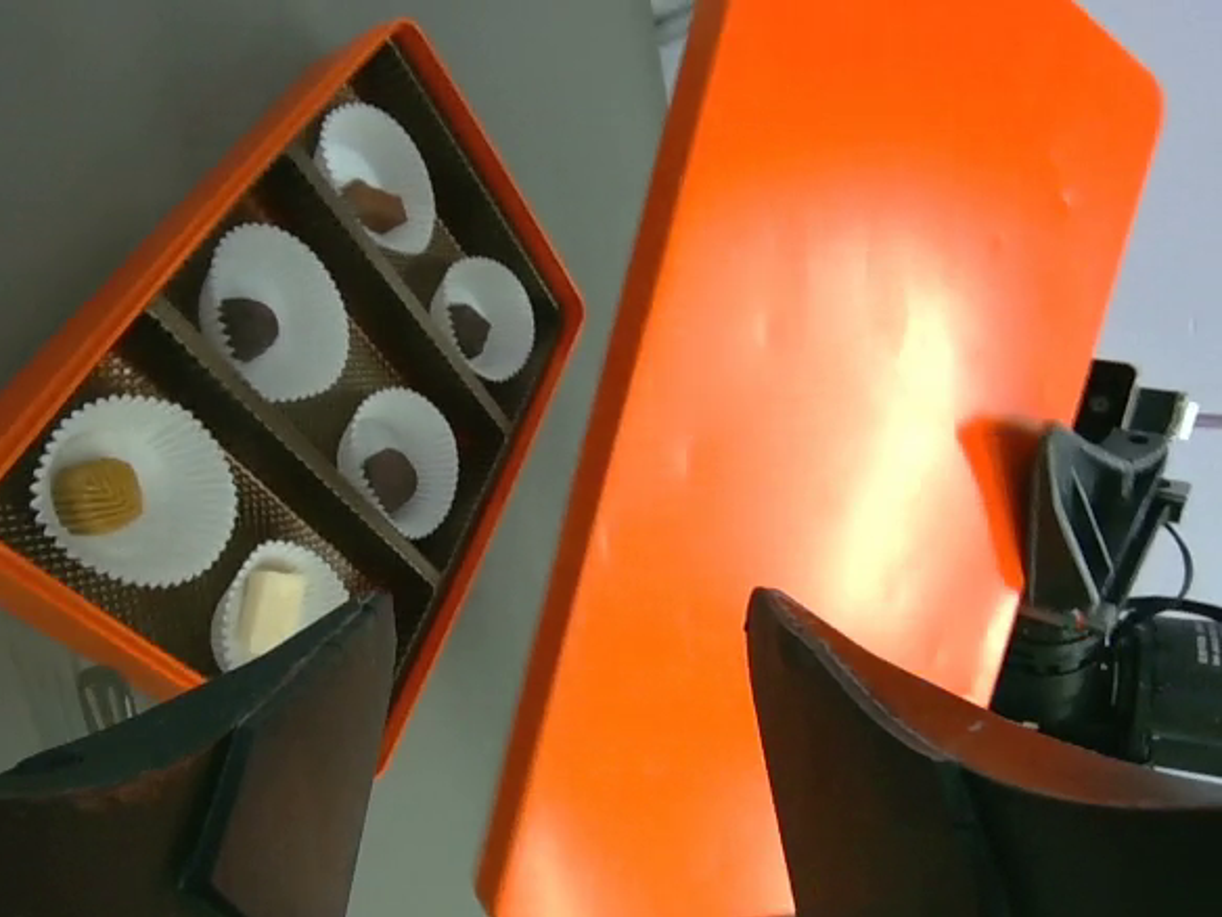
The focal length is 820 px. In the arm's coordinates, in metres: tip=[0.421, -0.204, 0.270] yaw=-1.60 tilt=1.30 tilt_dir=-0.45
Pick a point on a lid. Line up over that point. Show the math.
Lid: pixel (894, 193)
Spot straight below the gripper: (7, 639)
Offset right in the picture ≈ 0.107 m
Offset up in the picture ≈ 0.124 m
Picture right, in the arm's axes = (cos(yaw), sin(yaw)) = (cos(-1.60), sin(-1.60)) = (-0.029, -1.000)
Picture up, in the arm's axes = (-sin(yaw), cos(yaw)) = (1.000, -0.029)
Move = offset right × picture right + offset up × picture up = 0.107 × (-0.029, -1.000) + 0.124 × (1.000, -0.029) = (0.121, -0.111) m
New position = tip + move = (0.421, -0.204) + (0.121, -0.111) = (0.542, -0.315) m
Length of the move = √(0.121² + (-0.111)²) = 0.164 m
Already lined up (within 0.02 m)? 0.164 ≥ 0.02, so no
